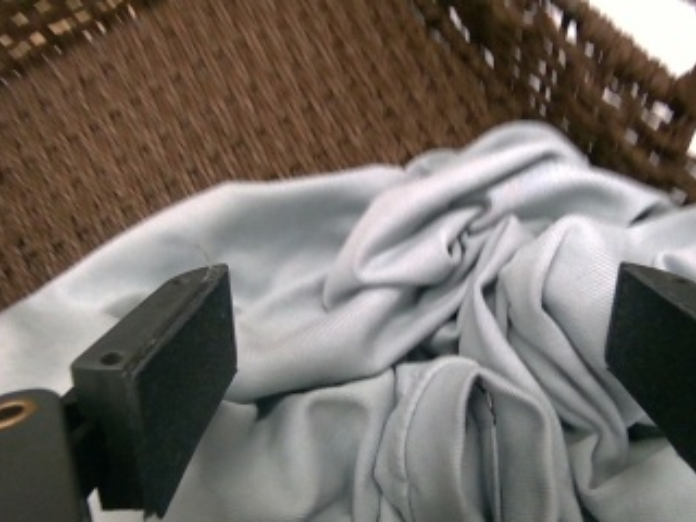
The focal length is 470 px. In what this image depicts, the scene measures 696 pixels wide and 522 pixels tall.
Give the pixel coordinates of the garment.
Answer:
(433, 327)

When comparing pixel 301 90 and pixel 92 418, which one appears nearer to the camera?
pixel 92 418

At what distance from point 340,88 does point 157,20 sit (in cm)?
10.7

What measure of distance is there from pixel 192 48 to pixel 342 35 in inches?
2.95

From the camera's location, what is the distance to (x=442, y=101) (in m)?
0.209

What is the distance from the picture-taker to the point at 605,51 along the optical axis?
5.84 inches

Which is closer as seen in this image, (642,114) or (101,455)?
(101,455)

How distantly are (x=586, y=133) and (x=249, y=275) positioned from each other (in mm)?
137

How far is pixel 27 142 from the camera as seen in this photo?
0.759ft

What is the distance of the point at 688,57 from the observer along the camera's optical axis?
207 millimetres

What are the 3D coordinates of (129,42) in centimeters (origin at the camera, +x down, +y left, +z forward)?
(-11.1, 11.0, 24.3)

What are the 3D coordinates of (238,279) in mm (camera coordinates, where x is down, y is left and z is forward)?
(7, 40, 175)

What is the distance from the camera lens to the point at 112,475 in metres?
0.066

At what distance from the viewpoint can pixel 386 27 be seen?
22.7cm

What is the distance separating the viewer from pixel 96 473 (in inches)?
2.52

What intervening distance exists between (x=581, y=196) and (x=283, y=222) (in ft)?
0.320

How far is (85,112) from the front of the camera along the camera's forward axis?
0.233 m
